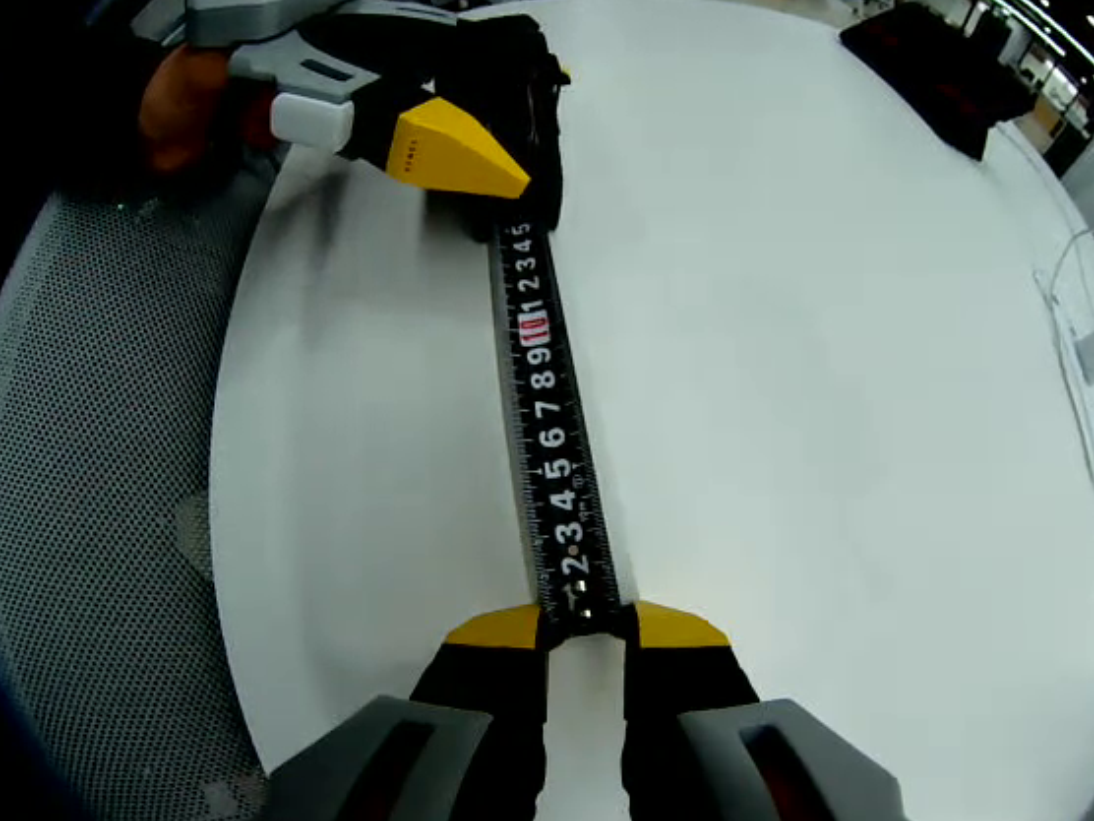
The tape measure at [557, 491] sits 11.7 centimeters from the camera.
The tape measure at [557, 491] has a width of 2.2 centimeters.
